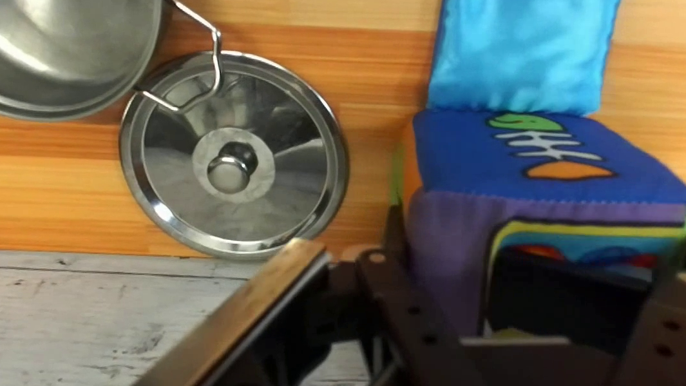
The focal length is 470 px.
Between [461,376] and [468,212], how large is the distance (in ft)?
0.162

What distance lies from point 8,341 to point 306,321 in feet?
0.551

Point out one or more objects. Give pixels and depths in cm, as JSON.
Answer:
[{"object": "box", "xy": [555, 173], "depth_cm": 12.4}, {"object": "grey plank wall", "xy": [84, 337], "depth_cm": 20.5}, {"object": "metal pan", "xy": [52, 33], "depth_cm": 19.8}]

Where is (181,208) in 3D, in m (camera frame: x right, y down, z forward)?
(-0.076, 0.007, 0.228)

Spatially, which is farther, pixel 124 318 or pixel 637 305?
pixel 124 318

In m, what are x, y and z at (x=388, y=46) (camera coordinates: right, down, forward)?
(0.019, -0.060, 0.193)

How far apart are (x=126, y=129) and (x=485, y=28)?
0.517 ft

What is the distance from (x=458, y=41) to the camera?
18.1 centimetres

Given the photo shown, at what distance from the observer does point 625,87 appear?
19.2cm

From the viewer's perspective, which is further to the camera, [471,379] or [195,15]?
[195,15]

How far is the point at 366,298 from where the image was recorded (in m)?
0.107

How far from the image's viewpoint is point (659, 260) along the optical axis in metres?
0.118

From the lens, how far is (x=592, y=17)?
0.173 m

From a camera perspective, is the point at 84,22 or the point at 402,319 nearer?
the point at 402,319

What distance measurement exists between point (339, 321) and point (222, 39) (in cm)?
13.8

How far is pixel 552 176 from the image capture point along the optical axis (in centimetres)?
12.2

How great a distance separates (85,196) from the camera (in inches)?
9.29

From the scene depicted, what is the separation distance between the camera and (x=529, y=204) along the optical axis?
113 mm
